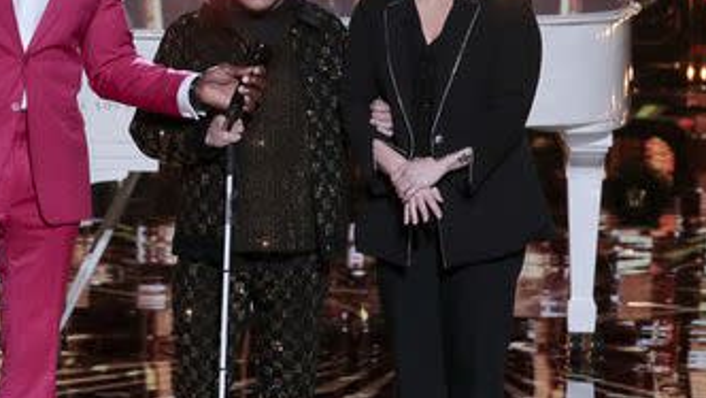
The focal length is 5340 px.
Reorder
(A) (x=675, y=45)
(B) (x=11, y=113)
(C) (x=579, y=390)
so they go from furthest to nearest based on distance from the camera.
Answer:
1. (A) (x=675, y=45)
2. (C) (x=579, y=390)
3. (B) (x=11, y=113)

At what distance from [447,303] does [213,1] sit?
64 cm

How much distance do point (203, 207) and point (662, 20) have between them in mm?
18689

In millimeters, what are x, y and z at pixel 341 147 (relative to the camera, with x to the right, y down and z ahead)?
(-19, -85, 8899)

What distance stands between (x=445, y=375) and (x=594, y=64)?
11.5ft

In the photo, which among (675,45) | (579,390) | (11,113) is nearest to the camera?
(11,113)

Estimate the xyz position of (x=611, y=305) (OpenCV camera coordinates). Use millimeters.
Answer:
(699, 288, 14477)

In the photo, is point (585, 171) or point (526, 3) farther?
point (585, 171)

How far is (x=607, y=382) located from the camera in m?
12.4

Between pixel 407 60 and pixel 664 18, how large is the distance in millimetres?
18603

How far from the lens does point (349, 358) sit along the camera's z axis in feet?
42.6

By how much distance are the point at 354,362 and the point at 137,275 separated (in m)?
2.45

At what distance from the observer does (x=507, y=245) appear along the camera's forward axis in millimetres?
8788

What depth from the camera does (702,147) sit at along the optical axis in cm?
2124

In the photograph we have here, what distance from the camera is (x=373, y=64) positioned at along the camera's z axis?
8835 millimetres

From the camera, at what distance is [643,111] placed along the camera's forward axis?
77.5 ft

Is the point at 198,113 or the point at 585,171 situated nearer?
the point at 198,113

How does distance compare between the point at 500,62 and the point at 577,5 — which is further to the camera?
the point at 577,5

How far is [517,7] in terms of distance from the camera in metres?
8.88

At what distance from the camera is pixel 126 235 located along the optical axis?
54.8 ft

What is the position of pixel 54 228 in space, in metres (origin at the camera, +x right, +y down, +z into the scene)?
(-0.48, 0.05, 8.61)

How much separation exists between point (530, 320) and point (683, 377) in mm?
1454

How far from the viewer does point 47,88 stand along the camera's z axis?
851 centimetres
